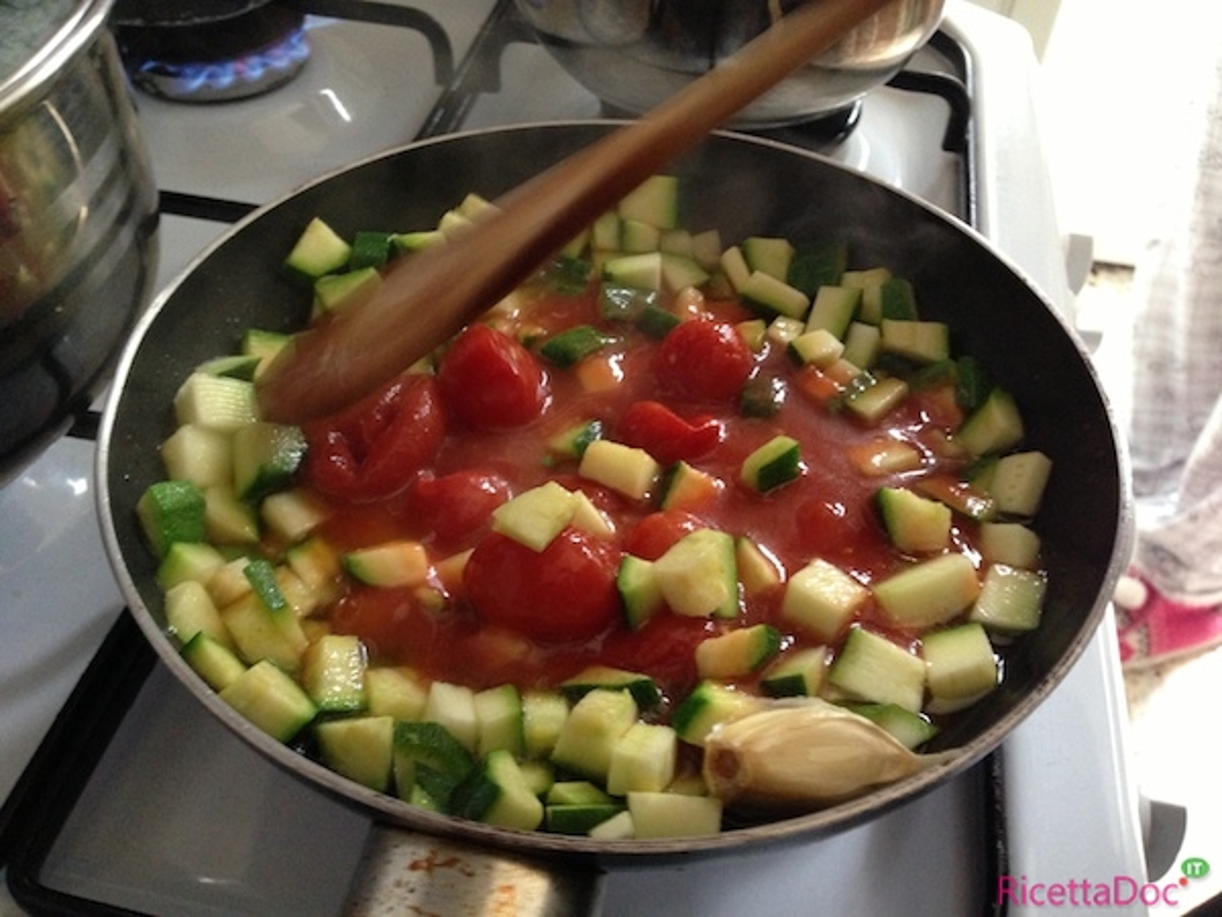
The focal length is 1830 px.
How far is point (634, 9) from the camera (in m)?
0.50
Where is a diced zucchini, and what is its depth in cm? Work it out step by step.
Location: (929, 591)
Edge pixels: (880, 606), (976, 575)
Apparent size = sqrt((976 - 880)**2 + (606 - 575)**2) = 101 px
Actual size ~ 2.4 cm
Depth = focal length * actual size / apparent size = 1830 * 2.4 / 101 = 43.5 cm
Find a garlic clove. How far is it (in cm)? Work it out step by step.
Location: (803, 757)
Edge pixels: (705, 759), (948, 754)
Apparent size = sqrt((948 - 705)**2 + (759 - 754)**2) = 243 px
Actual size ~ 5.0 cm
Depth = focal length * actual size / apparent size = 1830 * 5.0 / 243 = 37.7 cm
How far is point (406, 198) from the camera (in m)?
0.51
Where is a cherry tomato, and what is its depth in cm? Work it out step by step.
Location: (544, 585)
Edge pixels: (463, 577), (618, 591)
Apparent size = sqrt((618 - 463)**2 + (591 - 577)**2) = 156 px
Actual size ~ 3.5 cm
Depth = focal length * actual size / apparent size = 1830 * 3.5 / 156 = 41.1 cm
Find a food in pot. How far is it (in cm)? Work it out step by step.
Location: (609, 536)
Edge pixels: (163, 561), (1037, 506)
Apparent size = sqrt((1037 - 163)**2 + (561 - 506)**2) = 876 px
Actual size ~ 21.3 cm
Depth = focal length * actual size / apparent size = 1830 * 21.3 / 876 = 44.5 cm
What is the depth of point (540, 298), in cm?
51.6
